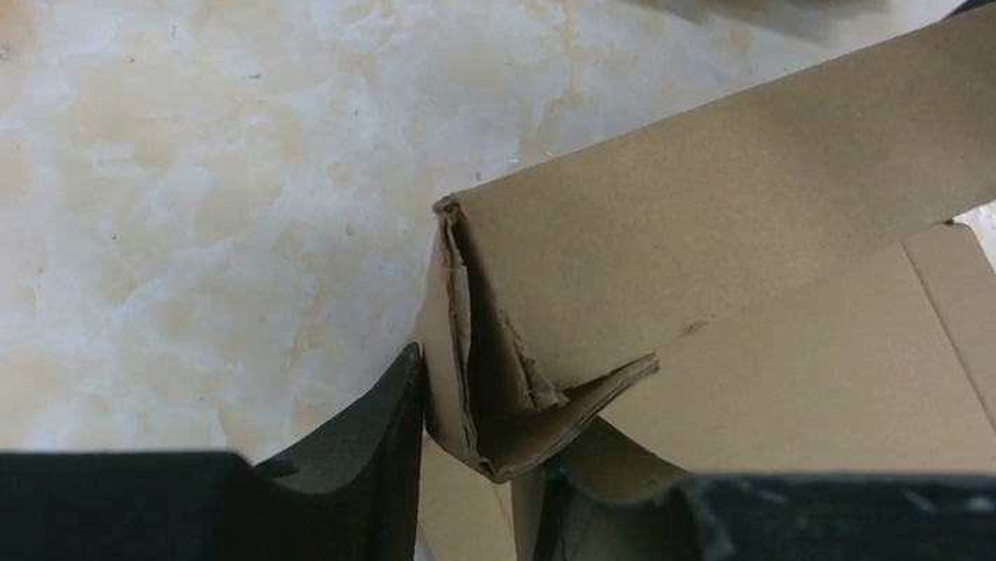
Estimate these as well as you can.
Pushing the plain brown corrugated paper box at pixel (717, 265) from its right side in the image, would it travel toward the middle or the edge of the photo? the middle
If air were blown at the plain brown corrugated paper box at pixel (717, 265) from the outside inward toward the photo's middle, which way would the plain brown corrugated paper box at pixel (717, 265) be pushed, right or left? left
